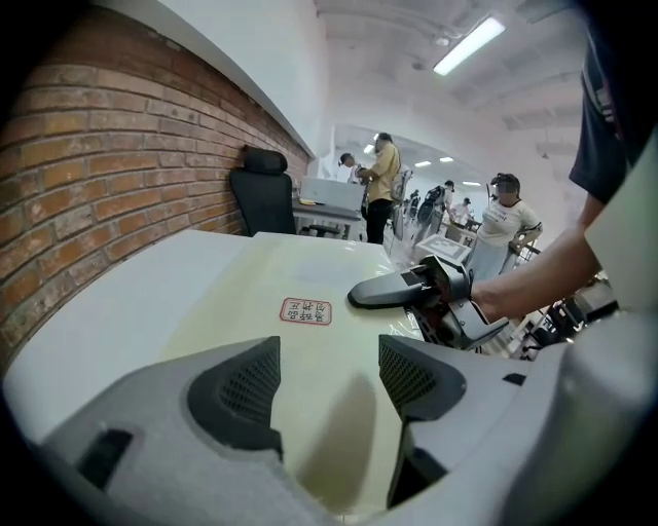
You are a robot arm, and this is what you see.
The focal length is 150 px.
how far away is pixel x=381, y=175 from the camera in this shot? Estimated at 1.332 m.
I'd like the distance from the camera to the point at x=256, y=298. Roughly 0.122 m from the viewpoint.
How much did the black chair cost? The photo can't tell us that.
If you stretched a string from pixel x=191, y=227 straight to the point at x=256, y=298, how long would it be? Just about 0.683 m.
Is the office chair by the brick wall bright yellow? No, it's black.
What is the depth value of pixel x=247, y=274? Roughly 0.139 m.
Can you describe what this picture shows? A gripper's jaws face a table with a pale yellow surface and a small red-bordered label, next to a brick wall, while someone's arm reaches in with another gripper-like device and several people stand in the room behind.
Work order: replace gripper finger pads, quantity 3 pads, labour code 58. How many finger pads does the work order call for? The work order calls for 3 pads.
